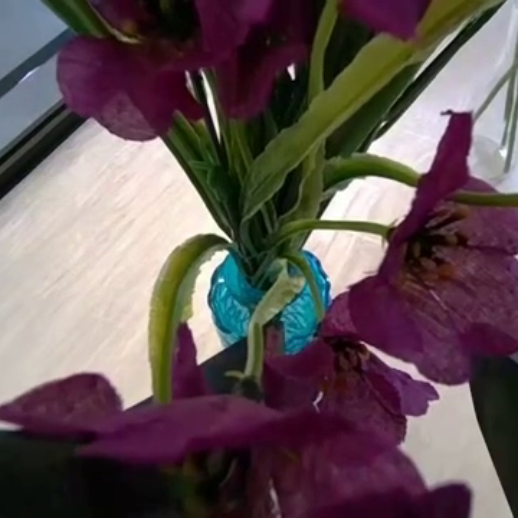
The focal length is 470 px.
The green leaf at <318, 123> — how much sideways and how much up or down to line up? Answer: Left by 0.4 in / up by 2.0 in
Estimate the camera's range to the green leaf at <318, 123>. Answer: 3.3 in
